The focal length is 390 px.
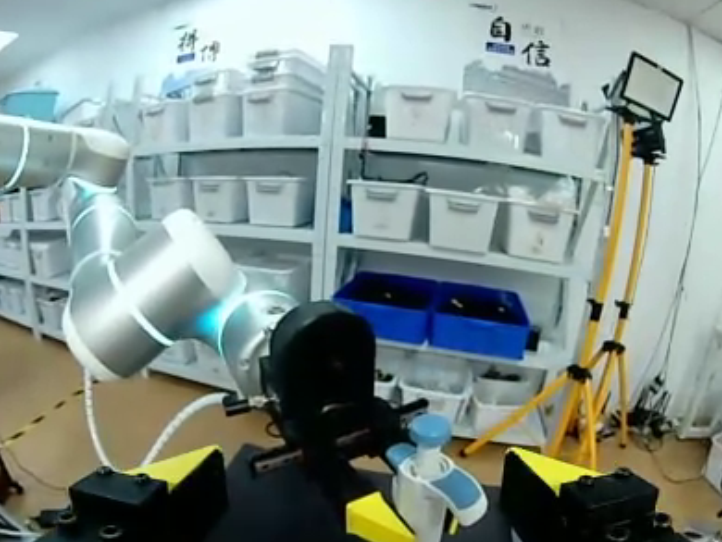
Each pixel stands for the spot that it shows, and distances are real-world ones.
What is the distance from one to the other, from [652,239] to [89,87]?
417.6 centimetres

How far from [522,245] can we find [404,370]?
0.908 metres

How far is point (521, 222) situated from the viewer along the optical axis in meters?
1.433

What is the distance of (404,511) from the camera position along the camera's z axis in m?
0.167

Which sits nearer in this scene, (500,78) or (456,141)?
(456,141)

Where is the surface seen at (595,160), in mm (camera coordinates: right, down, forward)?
(955, -486, 1363)

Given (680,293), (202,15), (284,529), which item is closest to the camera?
(284,529)

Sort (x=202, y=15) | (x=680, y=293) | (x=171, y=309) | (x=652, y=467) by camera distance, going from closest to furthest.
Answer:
(x=171, y=309) < (x=652, y=467) < (x=680, y=293) < (x=202, y=15)

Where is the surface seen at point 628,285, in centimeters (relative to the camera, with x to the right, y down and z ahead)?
(123.7, 3.4, 150.6)

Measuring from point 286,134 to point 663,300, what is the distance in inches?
89.22

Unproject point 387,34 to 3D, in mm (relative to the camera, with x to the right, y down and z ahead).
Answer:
(144, -1358, 1932)

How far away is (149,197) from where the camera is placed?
2.182m

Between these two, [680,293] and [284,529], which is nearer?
[284,529]

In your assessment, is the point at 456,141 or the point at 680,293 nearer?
the point at 456,141

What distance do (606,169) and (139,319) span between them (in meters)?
1.672

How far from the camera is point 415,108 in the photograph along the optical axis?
4.831ft

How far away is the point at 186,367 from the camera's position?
6.813ft

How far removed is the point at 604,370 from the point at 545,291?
1.870 ft

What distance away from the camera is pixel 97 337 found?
11.10 inches

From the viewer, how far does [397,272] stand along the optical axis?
7.205ft

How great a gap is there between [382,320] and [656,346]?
1.742 m

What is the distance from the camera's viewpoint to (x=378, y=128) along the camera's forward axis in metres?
1.761

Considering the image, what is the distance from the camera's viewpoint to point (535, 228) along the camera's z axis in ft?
4.652
